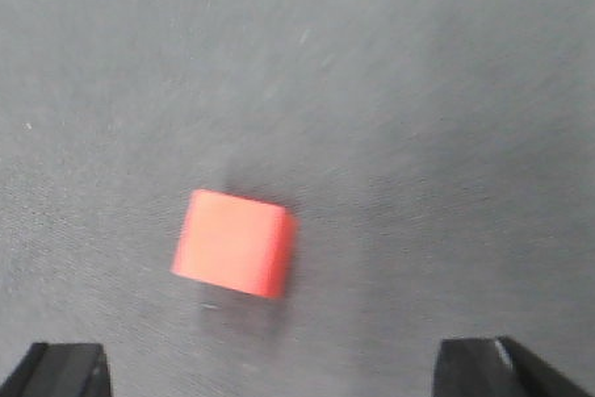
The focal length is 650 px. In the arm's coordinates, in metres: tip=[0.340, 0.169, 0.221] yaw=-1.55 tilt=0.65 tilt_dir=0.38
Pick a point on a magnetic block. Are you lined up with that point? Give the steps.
Magnetic block: at (235, 241)
Spot straight below the gripper: (351, 362)
Gap right in the picture: about -0.041 m
Gap up in the picture: about 0.045 m
Picture right, in the arm's axes = (cos(yaw), sin(yaw)) = (cos(-1.55), sin(-1.55)) = (0.021, -1.000)
Picture up, in the arm's axes = (-sin(yaw), cos(yaw)) = (1.000, 0.021)
Move = gap right * picture right + gap up * picture up = -0.041 * (0.021, -1.000) + 0.045 * (1.000, 0.021) = (0.044, 0.042) m
Goal = tip + move = (0.340, 0.169) + (0.044, 0.042) = (0.384, 0.211) m
Distance to move = sqrt(0.044^2 + 0.042^2) = 0.061 m
Lined up (within 0.02 m)? 0.061 >= 0.02, so no
